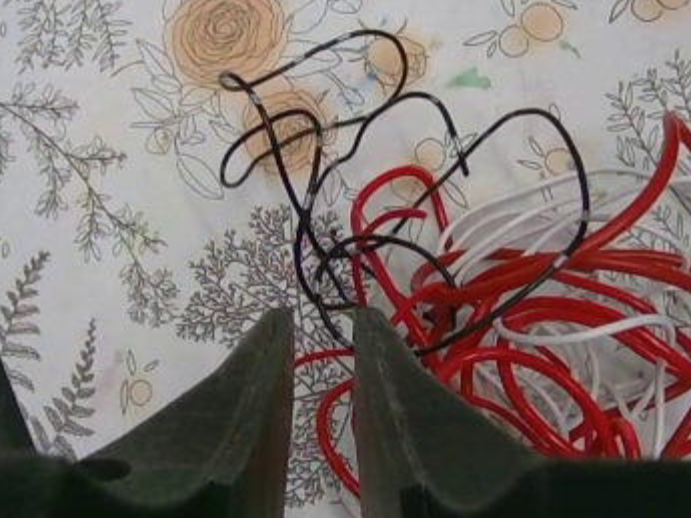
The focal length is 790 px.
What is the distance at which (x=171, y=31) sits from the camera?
10.01 inches

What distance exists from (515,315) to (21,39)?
192mm

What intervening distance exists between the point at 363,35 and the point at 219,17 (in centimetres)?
4.9

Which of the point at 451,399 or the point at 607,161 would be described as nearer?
the point at 451,399

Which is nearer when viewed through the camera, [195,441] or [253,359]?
[195,441]

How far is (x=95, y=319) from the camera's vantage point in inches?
9.56

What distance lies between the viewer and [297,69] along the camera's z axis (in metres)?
0.24

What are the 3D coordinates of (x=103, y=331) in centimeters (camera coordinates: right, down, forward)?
(-7.5, 2.2, 24.1)

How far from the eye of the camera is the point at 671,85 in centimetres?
21.8

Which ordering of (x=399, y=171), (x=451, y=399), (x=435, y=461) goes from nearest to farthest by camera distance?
(x=435, y=461), (x=451, y=399), (x=399, y=171)

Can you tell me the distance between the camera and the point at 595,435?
0.629 ft

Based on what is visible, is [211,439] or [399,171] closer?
[211,439]

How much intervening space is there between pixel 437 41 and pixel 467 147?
1.37 inches

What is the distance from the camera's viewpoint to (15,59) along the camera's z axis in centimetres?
26.5

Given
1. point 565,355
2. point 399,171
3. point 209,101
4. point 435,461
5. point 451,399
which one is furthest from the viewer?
point 209,101

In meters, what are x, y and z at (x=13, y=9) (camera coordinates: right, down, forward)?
(-0.117, -0.088, 0.269)

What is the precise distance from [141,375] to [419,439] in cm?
16.7

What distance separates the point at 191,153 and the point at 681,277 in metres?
0.14

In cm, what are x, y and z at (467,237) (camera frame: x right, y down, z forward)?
(3.4, -0.6, 22.0)

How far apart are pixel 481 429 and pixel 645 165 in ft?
0.49

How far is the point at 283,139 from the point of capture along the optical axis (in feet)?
0.79

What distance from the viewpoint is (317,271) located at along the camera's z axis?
22.7cm

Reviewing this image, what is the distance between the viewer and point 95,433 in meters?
0.24
